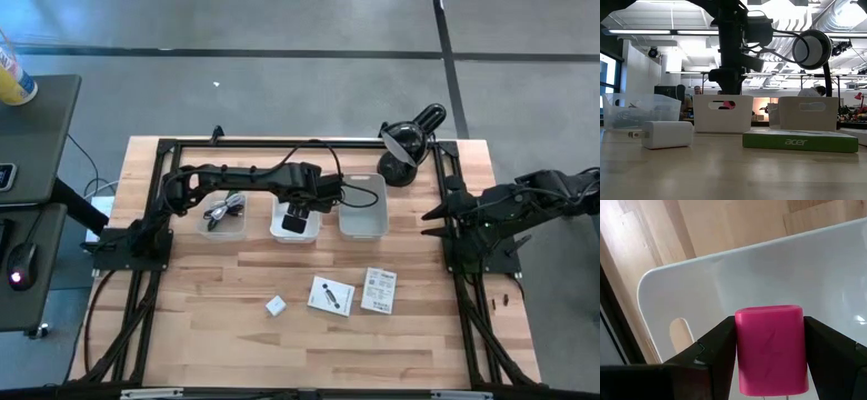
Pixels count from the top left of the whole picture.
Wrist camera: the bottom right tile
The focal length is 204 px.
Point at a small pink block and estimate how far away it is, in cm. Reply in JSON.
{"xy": [772, 350], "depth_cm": 9.0}
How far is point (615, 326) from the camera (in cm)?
26.0
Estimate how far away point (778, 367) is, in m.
0.089
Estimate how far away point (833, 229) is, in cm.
14.7
